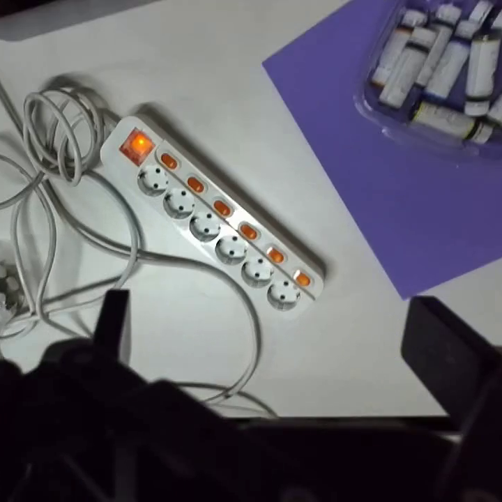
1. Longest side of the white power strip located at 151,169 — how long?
31.5 cm
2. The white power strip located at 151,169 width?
8.1 cm
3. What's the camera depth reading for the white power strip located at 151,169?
61.2 cm
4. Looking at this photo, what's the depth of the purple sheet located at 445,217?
57.7 cm
